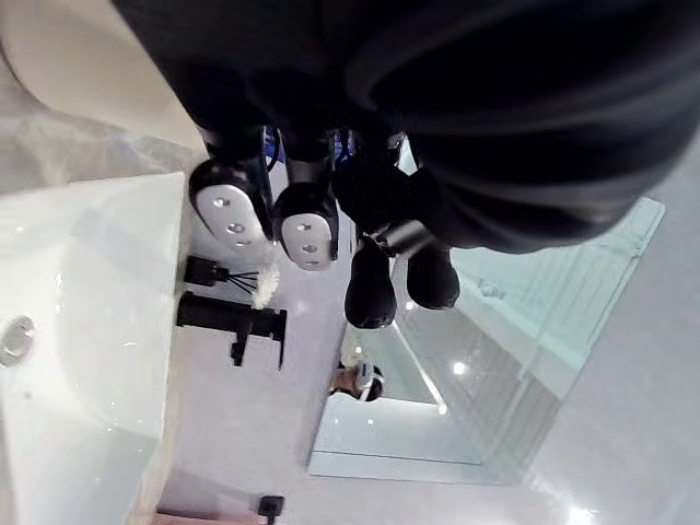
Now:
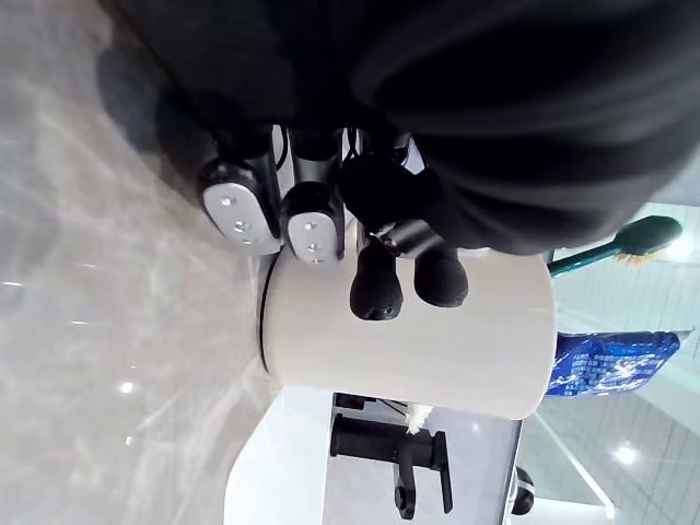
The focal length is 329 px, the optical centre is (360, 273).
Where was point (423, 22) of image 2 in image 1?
on the gripper
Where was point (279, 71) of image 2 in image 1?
on the gripper
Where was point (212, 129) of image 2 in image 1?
on the gripper
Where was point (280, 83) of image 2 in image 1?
on the gripper
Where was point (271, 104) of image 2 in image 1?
on the gripper
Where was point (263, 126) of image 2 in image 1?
on the gripper
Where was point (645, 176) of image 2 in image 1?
on the gripper
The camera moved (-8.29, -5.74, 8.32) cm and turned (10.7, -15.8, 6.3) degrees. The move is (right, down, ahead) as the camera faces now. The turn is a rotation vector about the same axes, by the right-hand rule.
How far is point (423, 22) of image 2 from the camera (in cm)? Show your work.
In image 1: it moves with the camera, so can't triangulate
Depth by eye: about 4.2 cm
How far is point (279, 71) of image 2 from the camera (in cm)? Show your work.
In image 1: it moves with the camera, so can't triangulate
Depth by eye: about 6.2 cm
